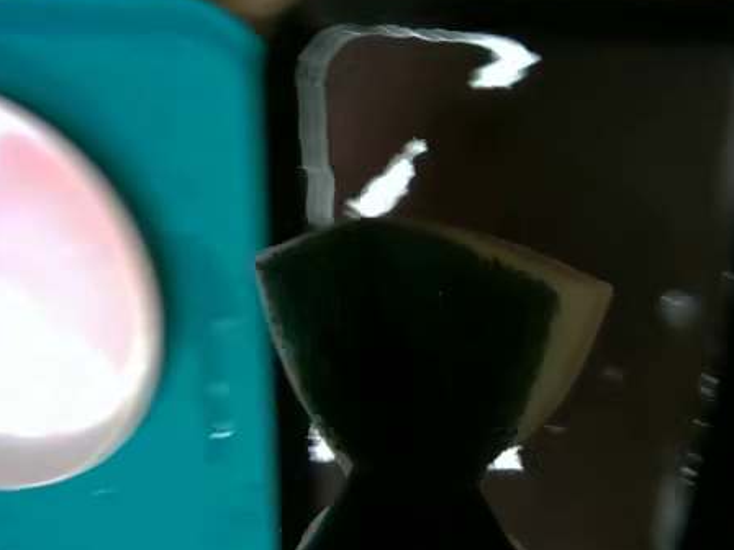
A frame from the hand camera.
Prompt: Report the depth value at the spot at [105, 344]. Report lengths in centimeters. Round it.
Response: 25

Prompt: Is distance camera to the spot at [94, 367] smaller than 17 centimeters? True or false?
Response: False

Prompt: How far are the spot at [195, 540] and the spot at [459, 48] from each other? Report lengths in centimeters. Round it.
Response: 27

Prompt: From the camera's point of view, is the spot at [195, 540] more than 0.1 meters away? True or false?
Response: True

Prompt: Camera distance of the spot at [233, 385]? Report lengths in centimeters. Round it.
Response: 25

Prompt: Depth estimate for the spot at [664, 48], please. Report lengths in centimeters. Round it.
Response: 18

